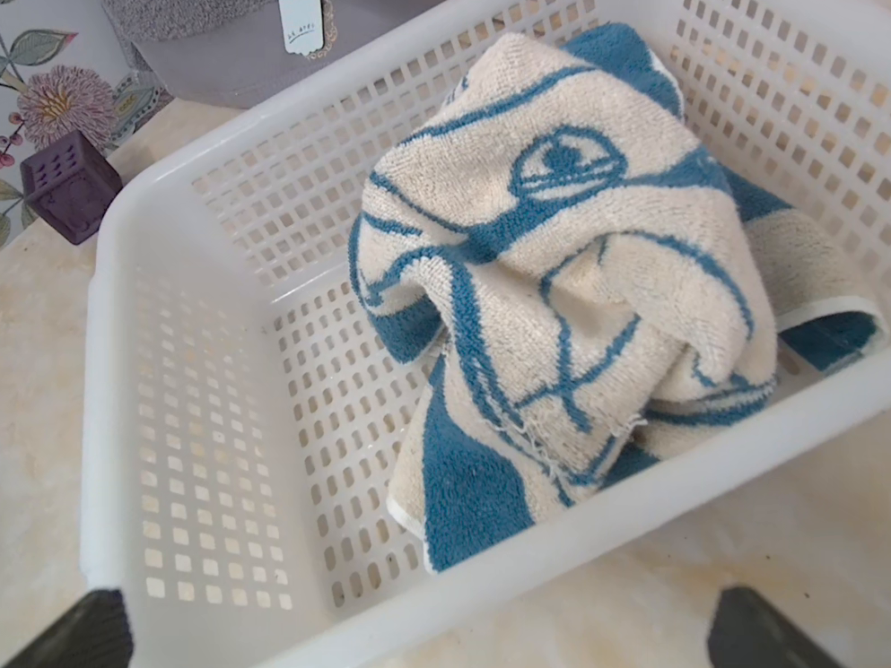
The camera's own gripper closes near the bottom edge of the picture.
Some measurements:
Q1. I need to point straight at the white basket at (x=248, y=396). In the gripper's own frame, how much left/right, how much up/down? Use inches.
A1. Left 3.8 in, down 4.3 in.

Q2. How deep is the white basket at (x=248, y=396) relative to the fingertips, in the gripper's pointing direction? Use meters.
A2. 0.211 m.

